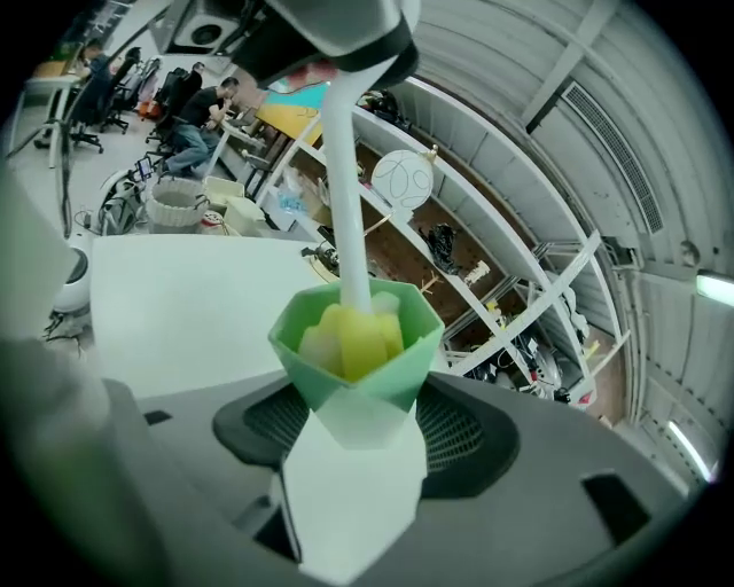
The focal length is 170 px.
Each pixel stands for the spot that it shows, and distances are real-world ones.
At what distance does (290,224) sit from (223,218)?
0.810 metres

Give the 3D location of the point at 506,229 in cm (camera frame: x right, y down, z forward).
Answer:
(77.6, -32.3, 76.9)

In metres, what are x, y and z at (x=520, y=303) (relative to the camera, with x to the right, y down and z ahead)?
(1.488, 0.140, 1.332)

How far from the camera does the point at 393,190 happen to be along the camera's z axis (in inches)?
12.25

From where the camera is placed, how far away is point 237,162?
190.6 cm

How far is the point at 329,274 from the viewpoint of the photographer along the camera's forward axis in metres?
0.425

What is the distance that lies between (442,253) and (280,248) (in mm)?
813

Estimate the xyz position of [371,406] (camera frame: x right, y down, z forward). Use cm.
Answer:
(0.2, 4.6, 6.0)

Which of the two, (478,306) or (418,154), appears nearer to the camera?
(418,154)

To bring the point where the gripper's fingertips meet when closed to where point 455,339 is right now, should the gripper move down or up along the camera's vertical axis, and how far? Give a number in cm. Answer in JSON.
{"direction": "down", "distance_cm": 45.7}

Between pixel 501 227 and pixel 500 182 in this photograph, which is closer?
pixel 501 227

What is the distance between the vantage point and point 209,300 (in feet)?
0.587

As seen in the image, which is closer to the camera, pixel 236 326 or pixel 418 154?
pixel 236 326

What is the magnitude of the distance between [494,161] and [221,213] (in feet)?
7.200

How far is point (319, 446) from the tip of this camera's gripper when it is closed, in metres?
0.143

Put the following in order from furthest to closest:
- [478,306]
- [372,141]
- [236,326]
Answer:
1. [372,141]
2. [478,306]
3. [236,326]

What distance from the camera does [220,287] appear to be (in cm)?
20.5

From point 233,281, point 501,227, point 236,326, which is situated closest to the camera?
point 236,326

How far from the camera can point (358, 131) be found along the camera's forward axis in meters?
1.247

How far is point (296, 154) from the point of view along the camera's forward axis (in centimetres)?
170.0

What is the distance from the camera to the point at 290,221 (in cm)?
184.9

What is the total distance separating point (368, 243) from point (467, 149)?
1.214 meters

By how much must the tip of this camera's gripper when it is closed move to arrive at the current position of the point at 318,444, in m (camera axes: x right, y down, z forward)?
(-0.046, 0.125, 0.048)

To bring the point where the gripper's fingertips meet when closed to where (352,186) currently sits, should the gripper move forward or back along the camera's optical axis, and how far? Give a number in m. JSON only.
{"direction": "back", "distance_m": 0.043}

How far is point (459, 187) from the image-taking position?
0.843 metres

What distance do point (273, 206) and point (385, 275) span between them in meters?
1.629

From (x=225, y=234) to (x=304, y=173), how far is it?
3.935 feet
